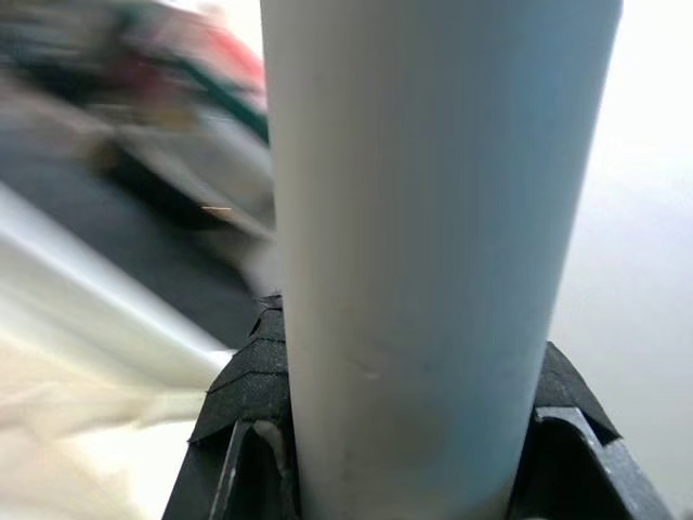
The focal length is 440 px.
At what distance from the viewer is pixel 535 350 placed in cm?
6.1

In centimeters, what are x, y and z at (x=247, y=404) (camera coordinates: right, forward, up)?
(-1.4, 6.3, -2.0)

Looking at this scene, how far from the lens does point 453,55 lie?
4.9 centimetres

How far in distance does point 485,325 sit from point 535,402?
0.01 m

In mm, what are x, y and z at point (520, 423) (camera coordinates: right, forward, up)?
(24, 60, -22)

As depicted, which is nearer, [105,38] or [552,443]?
[552,443]

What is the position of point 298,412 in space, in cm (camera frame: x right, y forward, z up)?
(-0.6, 6.2, -2.1)

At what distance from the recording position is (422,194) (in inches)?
2.18

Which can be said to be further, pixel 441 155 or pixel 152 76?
pixel 152 76

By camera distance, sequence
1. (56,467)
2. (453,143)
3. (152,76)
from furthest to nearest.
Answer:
1. (152,76)
2. (56,467)
3. (453,143)

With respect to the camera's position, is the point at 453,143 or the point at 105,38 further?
the point at 105,38

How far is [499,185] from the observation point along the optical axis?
55 millimetres

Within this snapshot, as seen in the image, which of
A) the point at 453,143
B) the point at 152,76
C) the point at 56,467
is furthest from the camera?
the point at 152,76

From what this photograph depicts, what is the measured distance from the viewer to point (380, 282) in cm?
6.0

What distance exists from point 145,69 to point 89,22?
17.3cm

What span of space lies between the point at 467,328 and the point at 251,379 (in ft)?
0.11

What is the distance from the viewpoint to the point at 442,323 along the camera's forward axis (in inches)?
2.36

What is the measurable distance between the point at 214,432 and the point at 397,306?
0.03m

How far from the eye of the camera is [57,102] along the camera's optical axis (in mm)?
907

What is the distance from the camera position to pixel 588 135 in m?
0.06

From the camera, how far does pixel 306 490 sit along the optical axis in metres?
0.06

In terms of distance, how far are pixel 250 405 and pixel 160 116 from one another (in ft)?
2.99
